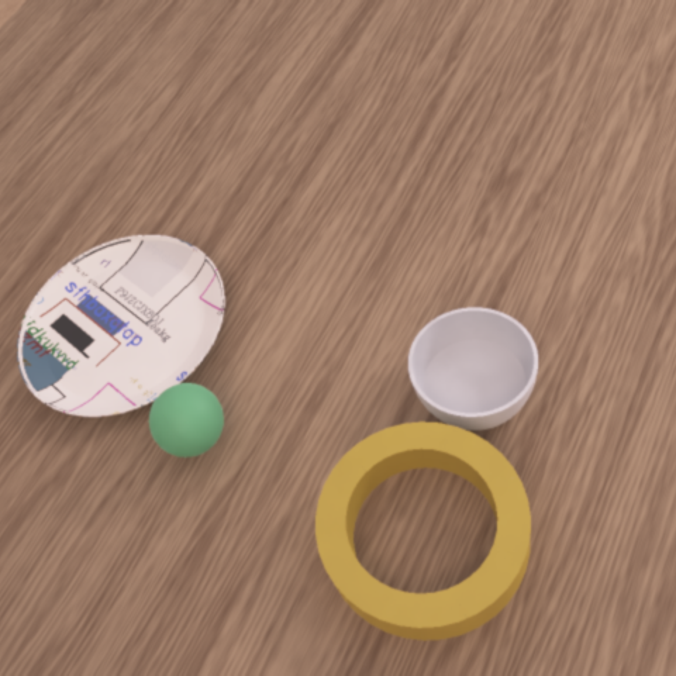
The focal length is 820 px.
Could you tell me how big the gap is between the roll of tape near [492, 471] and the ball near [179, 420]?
about 73 mm

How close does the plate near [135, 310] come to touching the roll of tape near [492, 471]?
about 119 mm

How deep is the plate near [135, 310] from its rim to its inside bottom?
about 9 mm

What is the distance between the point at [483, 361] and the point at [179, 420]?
about 178 mm

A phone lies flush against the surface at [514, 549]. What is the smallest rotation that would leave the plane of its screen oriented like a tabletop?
about 0 deg

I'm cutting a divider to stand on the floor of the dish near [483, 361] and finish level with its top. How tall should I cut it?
about 24 mm

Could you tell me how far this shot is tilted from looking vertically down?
about 35 deg

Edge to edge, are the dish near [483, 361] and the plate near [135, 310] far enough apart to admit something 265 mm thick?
no

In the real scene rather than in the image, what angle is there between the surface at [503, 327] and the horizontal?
about 82 deg

